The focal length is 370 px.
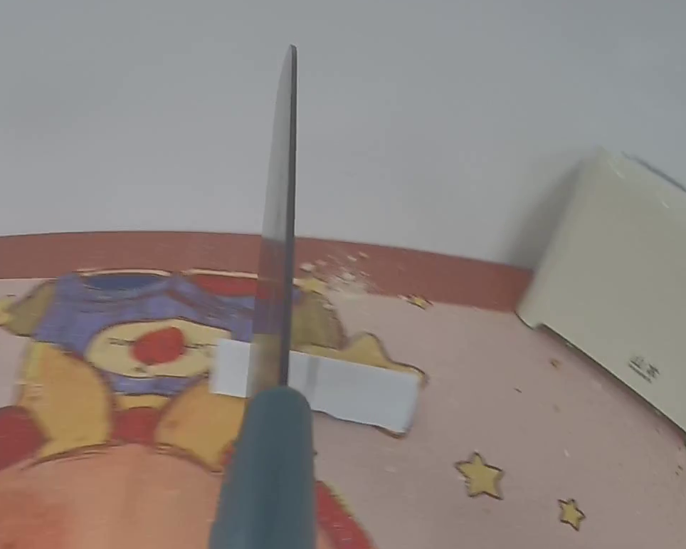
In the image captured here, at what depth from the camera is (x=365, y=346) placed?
266mm

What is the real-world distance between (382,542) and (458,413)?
10.4cm

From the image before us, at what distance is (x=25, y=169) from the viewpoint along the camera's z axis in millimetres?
303

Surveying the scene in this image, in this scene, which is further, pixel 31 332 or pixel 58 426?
pixel 31 332

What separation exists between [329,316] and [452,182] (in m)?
0.193

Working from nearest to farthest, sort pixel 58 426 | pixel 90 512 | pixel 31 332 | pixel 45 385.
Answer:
pixel 90 512 → pixel 58 426 → pixel 45 385 → pixel 31 332

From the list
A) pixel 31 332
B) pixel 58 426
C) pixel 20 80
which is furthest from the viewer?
pixel 20 80

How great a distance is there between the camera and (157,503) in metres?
0.137

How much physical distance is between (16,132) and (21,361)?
10.09 inches

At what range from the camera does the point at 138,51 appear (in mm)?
279

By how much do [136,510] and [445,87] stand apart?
389mm

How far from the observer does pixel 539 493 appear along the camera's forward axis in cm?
19.2

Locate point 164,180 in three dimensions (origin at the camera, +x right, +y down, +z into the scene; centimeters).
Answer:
(-16.8, -10.0, 34.0)

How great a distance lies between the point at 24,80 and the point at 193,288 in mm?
271

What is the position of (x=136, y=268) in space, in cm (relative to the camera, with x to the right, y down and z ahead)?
(-18.1, -1.2, 30.1)

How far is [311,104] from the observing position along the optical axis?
327mm

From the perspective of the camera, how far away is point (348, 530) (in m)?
0.151

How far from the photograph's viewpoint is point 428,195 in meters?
0.383

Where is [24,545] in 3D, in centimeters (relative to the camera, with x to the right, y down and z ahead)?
(-14.3, 12.0, 9.6)

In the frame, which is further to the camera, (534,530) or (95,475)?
(534,530)

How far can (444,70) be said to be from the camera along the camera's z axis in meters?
0.323

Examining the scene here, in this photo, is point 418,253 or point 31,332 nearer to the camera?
point 31,332

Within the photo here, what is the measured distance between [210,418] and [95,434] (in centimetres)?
6.8
